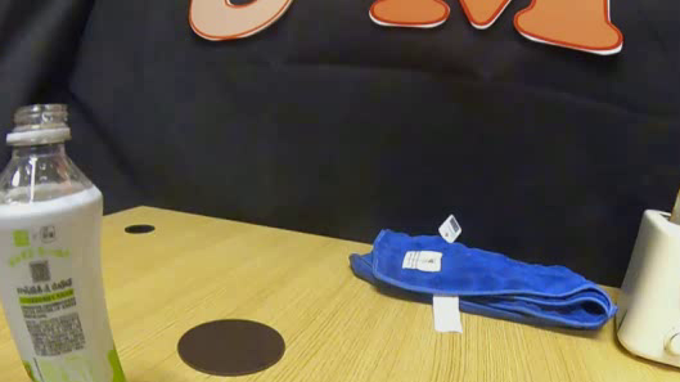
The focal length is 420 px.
How far back from the lens is point (465, 242) in centimetres? Roughly is fine.
55
How far back from the lens is the bottle located at (58, 302) in centimetres? Roughly is fine.
12
How far back from the lens is the folded blue towel located at (485, 282) in centimetres? Roughly is fine.
41
